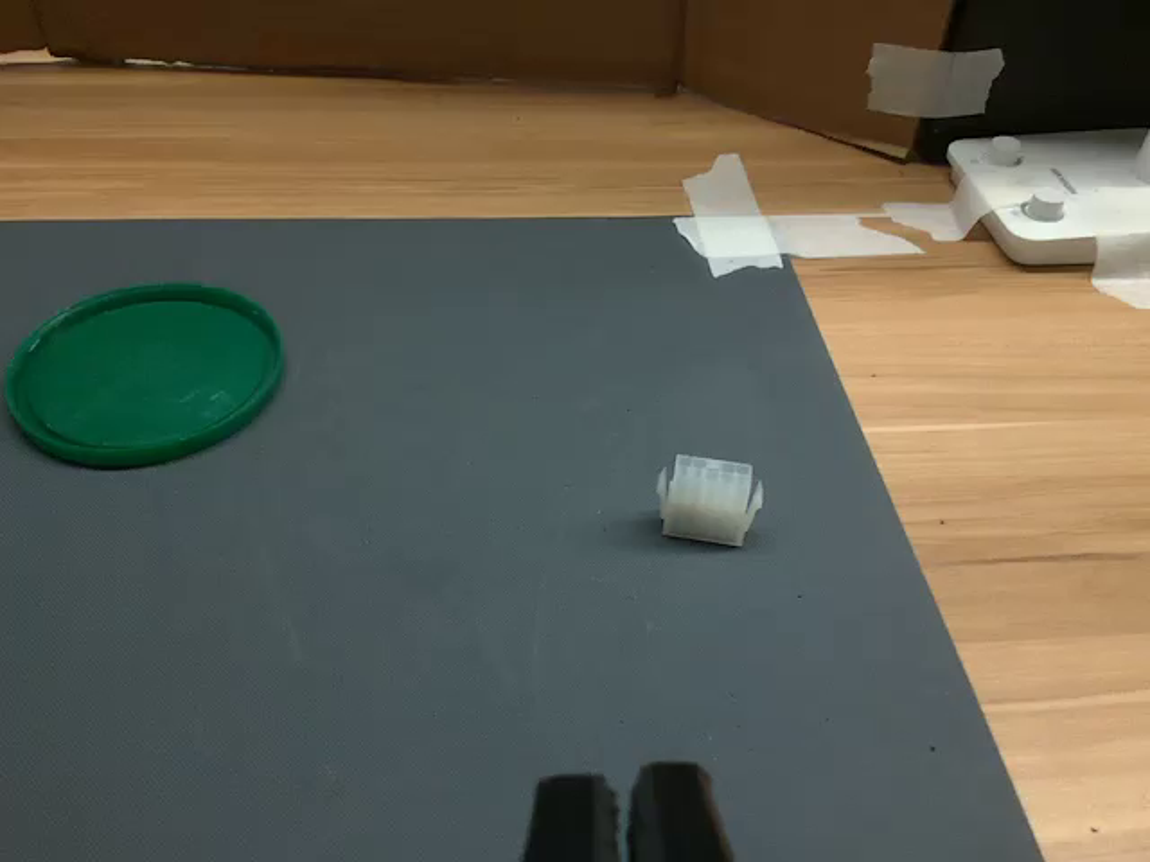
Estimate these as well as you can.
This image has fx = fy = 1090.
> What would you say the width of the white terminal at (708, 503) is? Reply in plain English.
To fit around the white terminal at (708, 503), the fingers should spread 3.0 cm.
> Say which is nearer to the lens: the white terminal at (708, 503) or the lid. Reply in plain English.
Between the white terminal at (708, 503) and the lid, the lens is nearest to the white terminal.
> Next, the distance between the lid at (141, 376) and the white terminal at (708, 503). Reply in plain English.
The Euclidean distance from the lid at (141, 376) to the white terminal at (708, 503) measures 19.5 cm.
